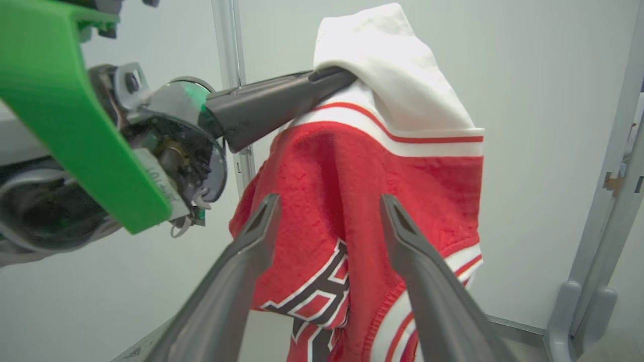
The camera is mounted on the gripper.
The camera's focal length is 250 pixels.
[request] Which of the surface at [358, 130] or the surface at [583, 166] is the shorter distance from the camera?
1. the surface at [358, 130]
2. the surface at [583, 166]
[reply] 1.
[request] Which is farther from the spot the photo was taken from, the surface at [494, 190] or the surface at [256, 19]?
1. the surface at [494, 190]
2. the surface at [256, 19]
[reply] 2.
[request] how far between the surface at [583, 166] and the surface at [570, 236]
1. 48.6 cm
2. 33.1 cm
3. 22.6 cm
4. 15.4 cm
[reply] 4.
